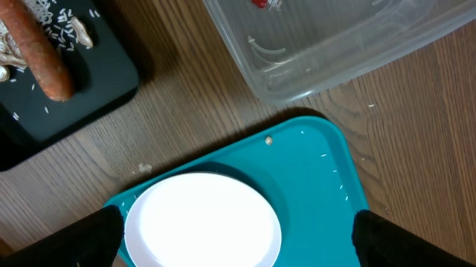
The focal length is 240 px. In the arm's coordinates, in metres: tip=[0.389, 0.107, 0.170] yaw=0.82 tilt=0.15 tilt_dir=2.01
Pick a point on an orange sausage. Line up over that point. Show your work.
Orange sausage: at (45, 63)
Spot straight below the gripper: (229, 114)
Gap right in the picture ≈ -0.166 m
Gap up in the picture ≈ 0.053 m
Picture right, in the arm's axes = (cos(yaw), sin(yaw)) = (cos(0.82), sin(0.82)) = (0.682, 0.731)
Picture up, in the arm's axes = (-sin(yaw), cos(yaw)) = (-0.731, 0.682)
Move = gap right · picture right + gap up · picture up = -0.166 · (0.682, 0.731) + 0.053 · (-0.731, 0.682) = (-0.152, -0.085) m
Target = tip + move = (0.389, 0.107) + (-0.152, -0.085) = (0.237, 0.022) m
Length of the move = √((-0.152)² + (-0.085)²) = 0.174 m
Already lined up (within 0.02 m)? 0.174 ≥ 0.02, so no
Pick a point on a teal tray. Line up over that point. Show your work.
Teal tray: at (298, 170)
Spot straight below the gripper: (229, 114)
Gap right in the picture ≈ 0.081 m
Gap up in the picture ≈ -0.066 m
Picture right, in the arm's axes = (cos(yaw), sin(yaw)) = (cos(0.82), sin(0.82)) = (0.682, 0.731)
Picture up, in the arm's axes = (-sin(yaw), cos(yaw)) = (-0.731, 0.682)
Move = gap right · picture right + gap up · picture up = 0.081 · (0.682, 0.731) + (-0.066) · (-0.731, 0.682) = (0.103, 0.014) m
Target = tip + move = (0.389, 0.107) + (0.103, 0.014) = (0.492, 0.121) m
Length of the move = √(0.103² + 0.014²) = 0.104 m
Already lined up (within 0.02 m)? 0.104 ≥ 0.02, so no
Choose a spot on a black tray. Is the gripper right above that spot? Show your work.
Black tray: at (101, 67)
Spot straight below the gripper: (229, 114)
Gap right in the picture ≈ -0.128 m
Gap up in the picture ≈ 0.050 m
Picture right, in the arm's axes = (cos(yaw), sin(yaw)) = (cos(0.82), sin(0.82)) = (0.682, 0.731)
Picture up, in the arm's axes = (-sin(yaw), cos(yaw)) = (-0.731, 0.682)
Move = gap right · picture right + gap up · picture up = -0.128 · (0.682, 0.731) + 0.050 · (-0.731, 0.682) = (-0.124, -0.059) m
Target = tip + move = (0.389, 0.107) + (-0.124, -0.059) = (0.265, 0.048) m
Length of the move = √((-0.124)² + (-0.059)²) = 0.137 m
Lined up (within 0.02 m)? 0.137 ≥ 0.02, so no
